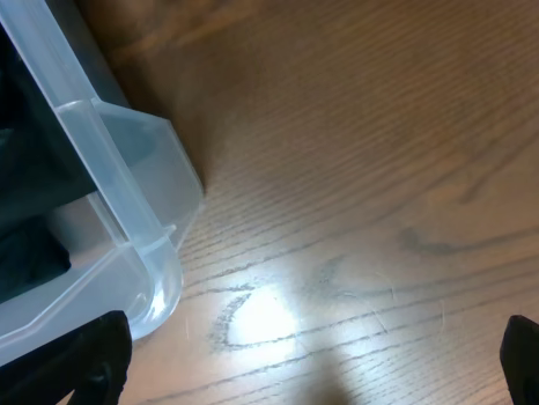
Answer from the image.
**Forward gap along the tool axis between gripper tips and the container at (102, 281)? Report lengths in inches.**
6.3 inches.

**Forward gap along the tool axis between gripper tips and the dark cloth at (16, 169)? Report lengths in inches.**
4.5 inches.

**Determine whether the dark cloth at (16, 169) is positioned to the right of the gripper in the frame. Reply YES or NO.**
NO

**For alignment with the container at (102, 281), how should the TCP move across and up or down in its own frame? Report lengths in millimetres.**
You'd move 163 millimetres to the left and 98 millimetres down.

